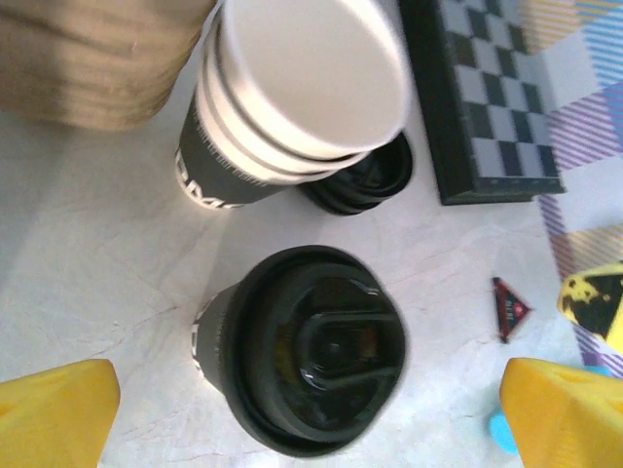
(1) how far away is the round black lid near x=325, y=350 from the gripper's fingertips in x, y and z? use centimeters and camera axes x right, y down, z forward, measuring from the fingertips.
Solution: [0.7, 1.2, 6.4]
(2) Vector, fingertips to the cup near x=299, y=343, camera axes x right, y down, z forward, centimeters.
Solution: [-0.3, 0.7, 5.6]
